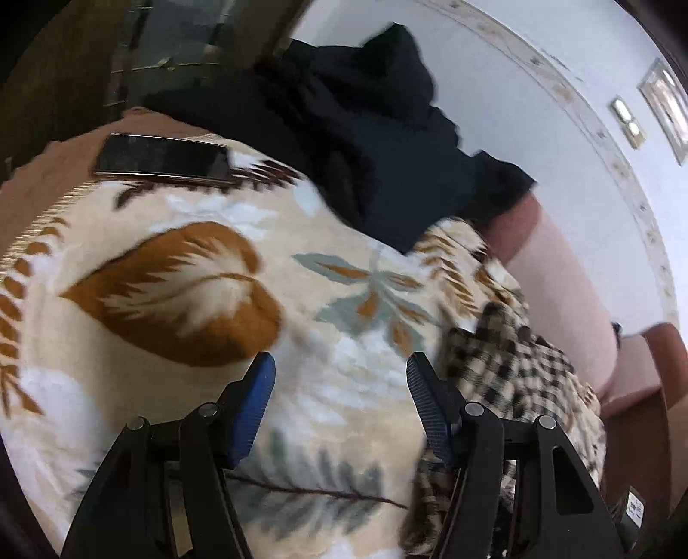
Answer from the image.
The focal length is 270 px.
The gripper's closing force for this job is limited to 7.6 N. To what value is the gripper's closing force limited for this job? 7.6 N
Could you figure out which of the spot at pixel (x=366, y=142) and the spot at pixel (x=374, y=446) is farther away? the spot at pixel (x=366, y=142)
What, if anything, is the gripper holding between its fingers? The gripper is not holding anything between its fingers.
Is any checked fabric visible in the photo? Yes, checked fabric is visible.
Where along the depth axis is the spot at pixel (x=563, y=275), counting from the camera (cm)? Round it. 48 cm
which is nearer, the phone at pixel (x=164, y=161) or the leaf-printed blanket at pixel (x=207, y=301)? the leaf-printed blanket
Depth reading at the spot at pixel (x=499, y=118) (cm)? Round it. 55 cm
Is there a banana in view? No, there is no banana in view.
